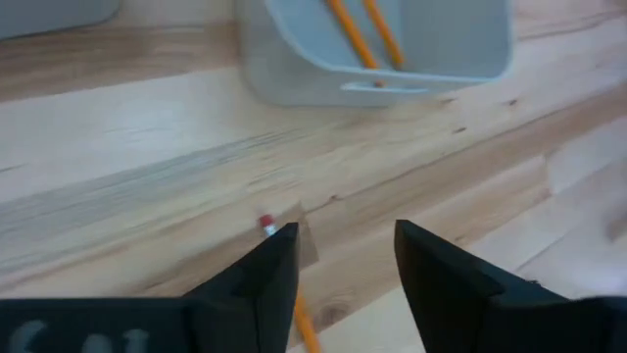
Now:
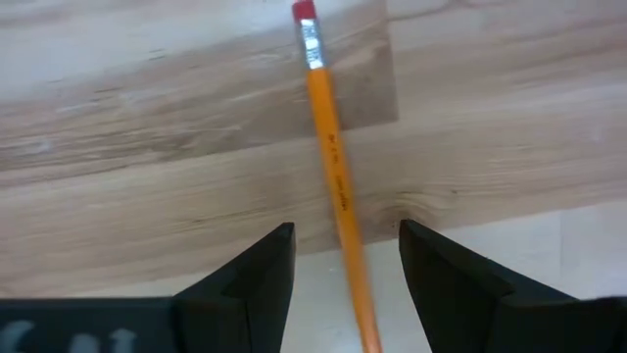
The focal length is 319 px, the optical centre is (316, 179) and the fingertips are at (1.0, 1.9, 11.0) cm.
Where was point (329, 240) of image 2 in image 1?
[297, 337]
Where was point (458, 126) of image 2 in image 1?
[348, 256]
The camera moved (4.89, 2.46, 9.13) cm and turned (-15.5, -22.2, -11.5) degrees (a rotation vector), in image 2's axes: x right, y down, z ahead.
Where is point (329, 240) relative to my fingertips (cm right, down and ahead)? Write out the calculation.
Match in image 1: (297, 337)
Lens distortion: small
Without the rotation = (297, 337) rotated by (15.5, 22.2, 11.5) degrees = (398, 249)
Disparity in x = 398 - 329 = 69 px
Pixels from centre = 398 - 316 = 82 px
Depth = (focal length × move right - pixels from centre × move ahead) / disparity = (319 × 4.89 - 82 × 9.13) / 69 = (1559.91 - 748.66) / 69 = 811.25 / 69 = 11.8 cm
Right of the camera = (x - centre x) × depth / focal length = (329 - 316) × 11.8 / 319 = 0.5 cm
Down from the camera = (y - centre y) × depth / focal length = (240 - 179) × 11.8 / 319 = 2.3 cm
From the fingertips = (right, down, depth) - fingertips = (0.5, 2.3, 11.8) - (1.0, 1.9, 11.0) = (-0.5, 0.4, 0.8) cm
Would closing now pinch that exact spot? maybe
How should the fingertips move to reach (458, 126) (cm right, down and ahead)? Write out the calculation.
Match in image 1: (348, 256)
Lens distortion: small
Without the rotation = (348, 256) rotated by (15.5, 22.2, 11.5) degrees = (472, 190)
Disparity in y = 190 - 126 = 64 px
Pixels from centre = 190 - 179 = 11 px
Depth = (focal length × move down - pixels from centre × move ahead) / disparity = (319 × 2.46 - 11 × 9.13) / 64 = (784.74 - 100.43) / 64 = 684.31 / 64 = 10.7 cm
Right of the camera = (x - centre x) × depth / focal length = (458 - 316) × 10.7 / 319 = 4.8 cm
Down from the camera = (y - centre y) × depth / focal length = (126 - 179) × 10.7 / 319 = -1.8 cm
From the fingertips = (right, down, depth) - fingertips = (4.8, -1.8, 10.7) - (1.0, 1.9, 11.0) = (3.8, -3.7, -0.3) cm
Would closing now pinch that exact spot? no
